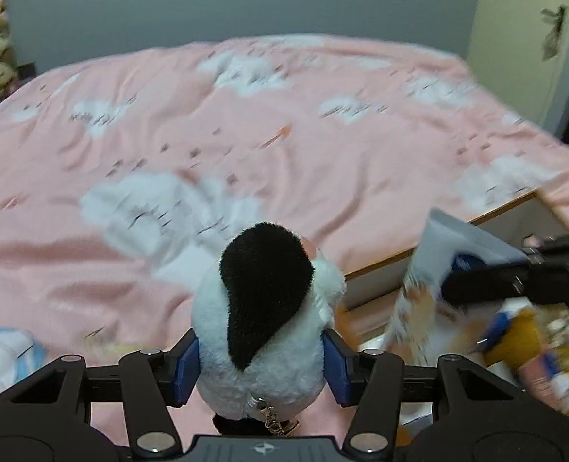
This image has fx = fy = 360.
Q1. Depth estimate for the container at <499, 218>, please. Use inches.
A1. 14

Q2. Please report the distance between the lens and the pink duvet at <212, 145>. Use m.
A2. 0.59

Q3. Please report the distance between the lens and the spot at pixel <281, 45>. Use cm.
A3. 109

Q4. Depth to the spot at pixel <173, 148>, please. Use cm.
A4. 59

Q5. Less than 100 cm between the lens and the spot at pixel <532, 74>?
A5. No

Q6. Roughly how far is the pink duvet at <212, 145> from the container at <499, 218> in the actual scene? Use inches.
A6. 18

